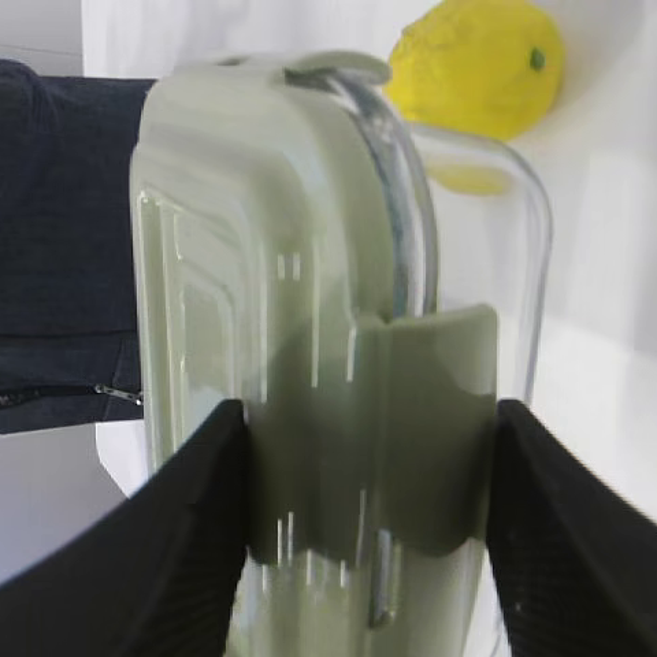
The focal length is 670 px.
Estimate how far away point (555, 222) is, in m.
0.231
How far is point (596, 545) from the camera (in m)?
0.074
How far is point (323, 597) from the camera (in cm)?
10.6
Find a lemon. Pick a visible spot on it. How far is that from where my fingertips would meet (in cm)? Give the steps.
Where the fingertips would meet: pixel (367, 444), depth ≈ 12.1 cm
Lemon: pixel (475, 65), depth ≈ 20.9 cm
Ahead = object depth − fingertip depth = 20.9 − 12.1 = 8.8 cm
Right of the fingertips ≈ 3.3 cm
Down from the fingertips ≈ -10.0 cm
Straight-line distance = √(ahead² + right² + down²) = √(8.8² + 3.3² + (-10.0)²) = 13.7 cm
